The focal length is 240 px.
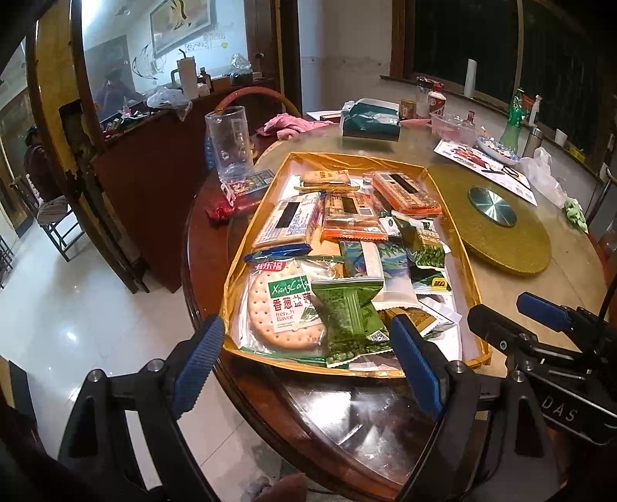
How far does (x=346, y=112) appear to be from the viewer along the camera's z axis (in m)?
0.490

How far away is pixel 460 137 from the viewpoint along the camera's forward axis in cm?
53.3

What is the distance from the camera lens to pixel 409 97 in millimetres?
1282

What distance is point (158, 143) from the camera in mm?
886

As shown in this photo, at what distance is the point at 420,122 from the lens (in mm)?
638

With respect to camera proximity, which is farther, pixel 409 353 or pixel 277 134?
pixel 277 134

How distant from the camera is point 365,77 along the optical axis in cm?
135.5

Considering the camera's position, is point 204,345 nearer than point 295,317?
Yes

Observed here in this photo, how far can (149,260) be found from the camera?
104.3 centimetres

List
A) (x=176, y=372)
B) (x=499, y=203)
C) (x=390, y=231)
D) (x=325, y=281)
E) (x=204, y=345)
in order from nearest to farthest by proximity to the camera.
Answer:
(x=176, y=372) < (x=204, y=345) < (x=325, y=281) < (x=390, y=231) < (x=499, y=203)

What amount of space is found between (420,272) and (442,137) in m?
0.582

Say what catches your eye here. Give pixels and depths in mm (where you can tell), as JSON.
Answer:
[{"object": "green packet", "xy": [351, 317], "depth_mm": 153}, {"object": "round cracker pack", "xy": [276, 309], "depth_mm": 181}, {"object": "green tissue box", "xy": [370, 124], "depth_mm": 482}, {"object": "shallow gold tray", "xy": [239, 267], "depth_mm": 205}, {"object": "clear plastic pitcher", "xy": [231, 143]}, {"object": "gold glitter turntable", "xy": [498, 224], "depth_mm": 318}]

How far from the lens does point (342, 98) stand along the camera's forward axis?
1.567 metres

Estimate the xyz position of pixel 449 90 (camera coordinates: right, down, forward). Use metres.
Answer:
(0.980, -1.123, 1.104)

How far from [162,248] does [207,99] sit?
0.834m

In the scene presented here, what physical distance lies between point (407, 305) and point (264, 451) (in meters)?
0.883

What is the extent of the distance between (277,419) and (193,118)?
1.293 metres

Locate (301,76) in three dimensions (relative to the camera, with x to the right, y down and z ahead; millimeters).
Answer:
(-38, -1488, 1570)
